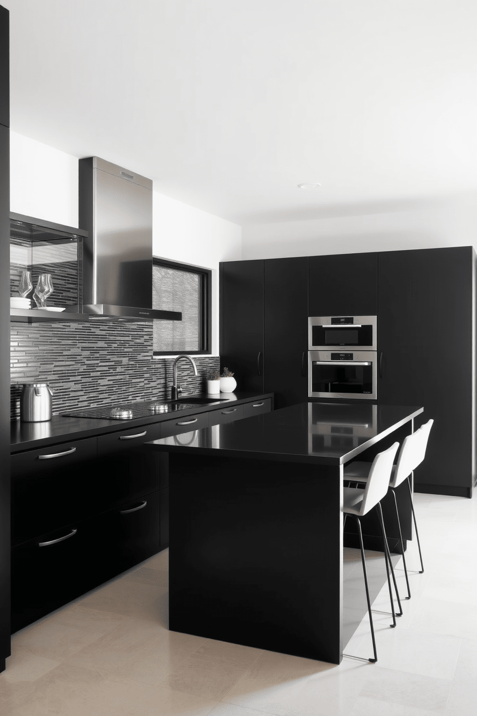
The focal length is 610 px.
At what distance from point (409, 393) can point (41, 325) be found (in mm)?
3199

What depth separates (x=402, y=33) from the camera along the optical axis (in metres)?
2.56

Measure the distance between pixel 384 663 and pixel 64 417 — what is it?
2287 mm

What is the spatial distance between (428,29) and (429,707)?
8.67ft

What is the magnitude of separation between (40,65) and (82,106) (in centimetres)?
47

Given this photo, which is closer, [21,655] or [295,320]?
[21,655]

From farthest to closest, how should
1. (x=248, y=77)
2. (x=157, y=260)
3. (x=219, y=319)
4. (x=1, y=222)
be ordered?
(x=219, y=319) > (x=157, y=260) > (x=248, y=77) > (x=1, y=222)

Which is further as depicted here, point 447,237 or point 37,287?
point 447,237

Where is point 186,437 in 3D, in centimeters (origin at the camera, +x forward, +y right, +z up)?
(276, -24, -36)

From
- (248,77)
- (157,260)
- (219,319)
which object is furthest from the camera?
(219,319)

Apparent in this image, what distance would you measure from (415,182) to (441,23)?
2.45 meters

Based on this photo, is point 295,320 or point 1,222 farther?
point 295,320

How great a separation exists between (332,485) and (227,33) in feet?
6.29

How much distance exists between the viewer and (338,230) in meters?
6.15

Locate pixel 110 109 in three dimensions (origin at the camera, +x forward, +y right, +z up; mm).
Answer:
(3320, -699, 1356)

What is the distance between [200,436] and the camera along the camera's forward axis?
9.09 ft

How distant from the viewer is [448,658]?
99.0 inches

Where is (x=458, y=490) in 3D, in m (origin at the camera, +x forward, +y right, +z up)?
(5.27, 1.92, -1.15)

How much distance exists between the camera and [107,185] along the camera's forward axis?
421 cm

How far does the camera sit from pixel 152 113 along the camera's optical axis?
3.38 meters

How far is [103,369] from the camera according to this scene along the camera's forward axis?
434cm

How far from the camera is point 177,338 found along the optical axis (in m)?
5.61

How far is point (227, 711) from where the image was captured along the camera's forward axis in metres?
2.15
